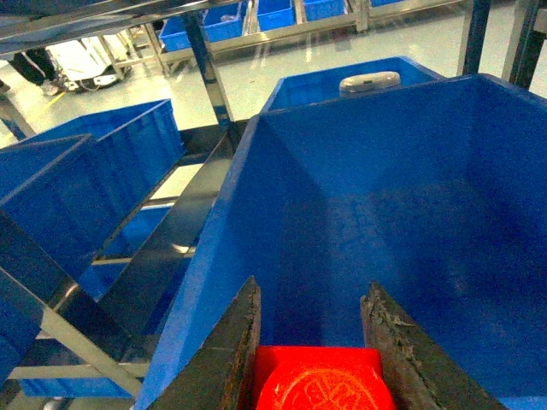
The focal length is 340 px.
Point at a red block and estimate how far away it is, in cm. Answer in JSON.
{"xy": [318, 379], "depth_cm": 7.0}
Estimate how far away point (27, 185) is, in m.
0.462
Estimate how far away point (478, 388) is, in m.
0.062
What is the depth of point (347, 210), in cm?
56.8
